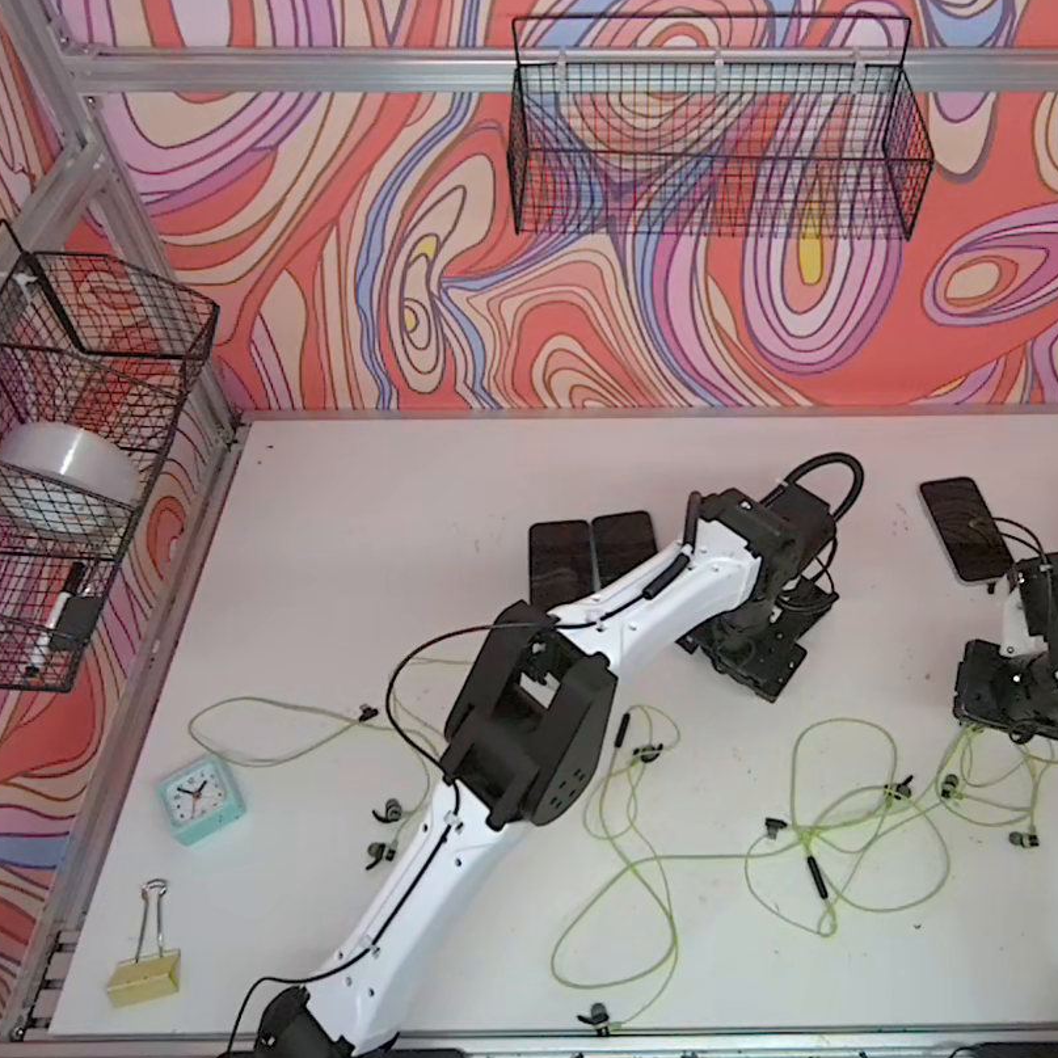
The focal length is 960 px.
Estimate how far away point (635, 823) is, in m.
0.894
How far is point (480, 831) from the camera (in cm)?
63.1
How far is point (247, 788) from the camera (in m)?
0.920
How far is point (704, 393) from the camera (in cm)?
124.9
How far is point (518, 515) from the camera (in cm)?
111.5
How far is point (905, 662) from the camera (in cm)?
100.7
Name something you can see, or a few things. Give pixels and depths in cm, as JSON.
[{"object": "small teal alarm clock", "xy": [205, 795], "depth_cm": 89.3}]
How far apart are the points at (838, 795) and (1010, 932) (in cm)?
18.2
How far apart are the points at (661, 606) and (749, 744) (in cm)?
33.0
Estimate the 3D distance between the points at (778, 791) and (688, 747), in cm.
9.4
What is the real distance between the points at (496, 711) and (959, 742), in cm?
51.0
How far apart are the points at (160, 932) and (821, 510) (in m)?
0.681
